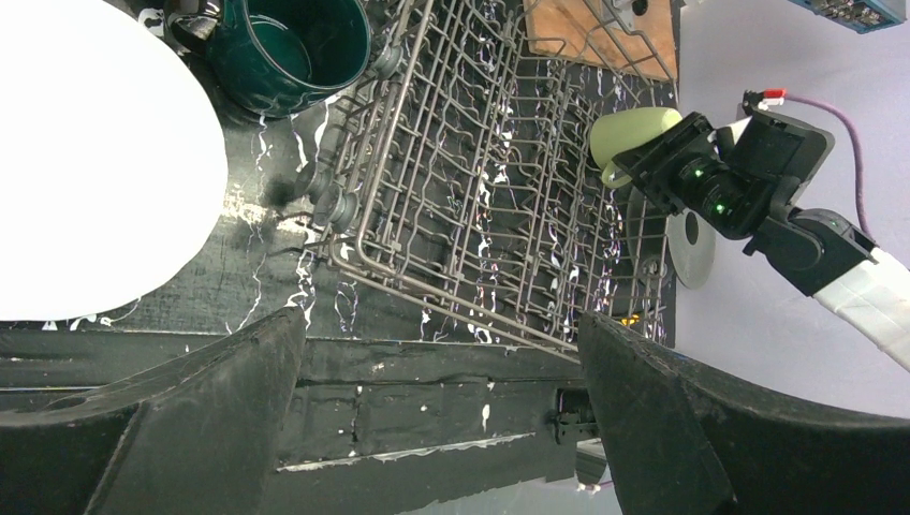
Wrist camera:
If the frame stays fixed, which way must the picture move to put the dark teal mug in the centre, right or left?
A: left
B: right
B

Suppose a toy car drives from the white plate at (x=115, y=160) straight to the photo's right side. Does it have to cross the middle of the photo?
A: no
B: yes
B

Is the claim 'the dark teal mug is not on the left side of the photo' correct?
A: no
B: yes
A

